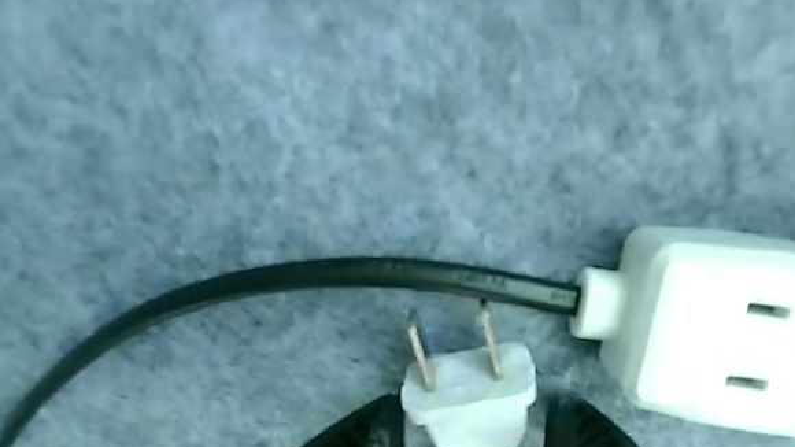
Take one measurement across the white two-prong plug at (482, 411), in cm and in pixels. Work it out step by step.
Physical size: about 2.2 cm
Opposite edges: (400, 401), (527, 417)
Size in pixels = sqrt((527 - 400)^2 + (417 - 401)^2) = 128 px
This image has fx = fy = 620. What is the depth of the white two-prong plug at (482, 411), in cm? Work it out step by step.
Distance from the camera = focal length * physical size / size in pixels = 620 * 2.2 / 128 = 10.7 cm
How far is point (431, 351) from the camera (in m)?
0.12
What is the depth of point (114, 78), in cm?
9.9
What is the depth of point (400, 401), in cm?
12.1
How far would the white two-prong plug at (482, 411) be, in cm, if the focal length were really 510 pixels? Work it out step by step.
Distance from the camera = focal length * physical size / size in pixels = 510 * 2.2 / 128 = 8.8 cm
